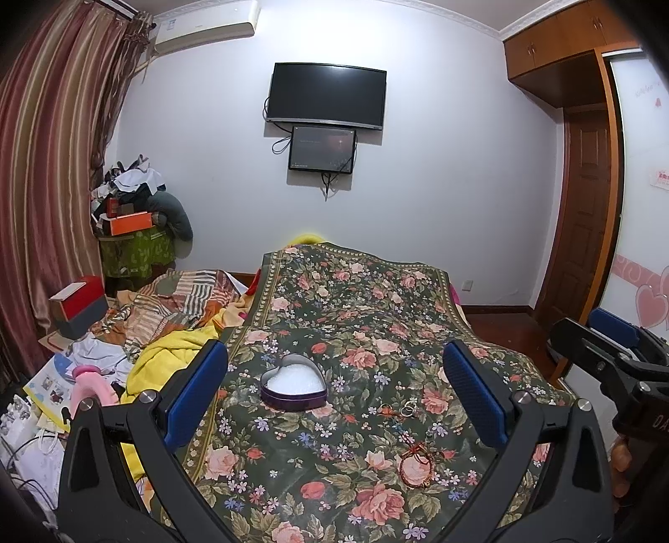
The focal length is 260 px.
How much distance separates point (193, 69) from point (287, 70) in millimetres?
749

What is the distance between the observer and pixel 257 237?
1668mm

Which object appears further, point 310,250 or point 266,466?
point 310,250

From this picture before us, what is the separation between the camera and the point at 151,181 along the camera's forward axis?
48.10 inches

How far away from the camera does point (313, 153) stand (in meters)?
1.436

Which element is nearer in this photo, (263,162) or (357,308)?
(357,308)

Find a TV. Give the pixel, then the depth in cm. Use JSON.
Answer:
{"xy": [326, 95], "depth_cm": 132.1}

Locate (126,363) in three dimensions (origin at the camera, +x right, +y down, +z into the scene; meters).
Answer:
(-0.558, 0.251, 0.479)

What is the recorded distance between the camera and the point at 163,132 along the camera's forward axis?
4.434 feet

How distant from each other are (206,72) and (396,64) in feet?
4.348

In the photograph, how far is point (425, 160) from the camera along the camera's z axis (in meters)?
1.538

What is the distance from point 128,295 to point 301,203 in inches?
45.61

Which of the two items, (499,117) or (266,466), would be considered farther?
(499,117)

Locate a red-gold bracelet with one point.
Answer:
(415, 468)

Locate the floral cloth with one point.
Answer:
(343, 318)

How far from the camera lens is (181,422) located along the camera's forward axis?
6.3cm

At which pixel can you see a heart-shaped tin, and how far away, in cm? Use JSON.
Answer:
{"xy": [294, 387], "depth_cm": 35.3}

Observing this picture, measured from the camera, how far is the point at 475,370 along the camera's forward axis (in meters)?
0.086

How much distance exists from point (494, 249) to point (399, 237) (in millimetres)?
831

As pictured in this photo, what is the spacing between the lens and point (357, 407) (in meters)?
0.357

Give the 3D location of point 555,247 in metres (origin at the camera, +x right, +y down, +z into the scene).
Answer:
(1.893, -0.182, 1.609)
